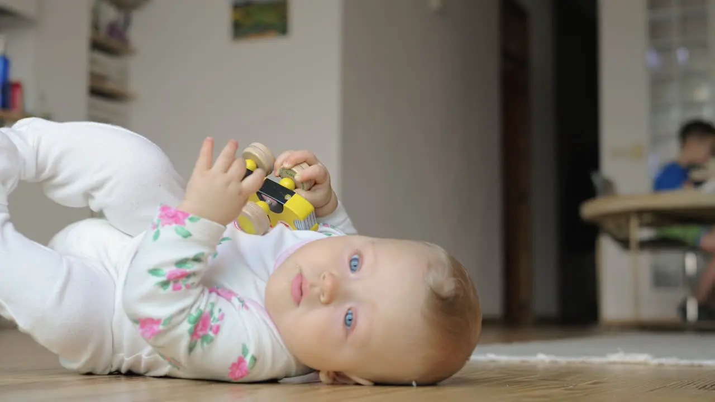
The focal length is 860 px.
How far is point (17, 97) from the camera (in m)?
3.482
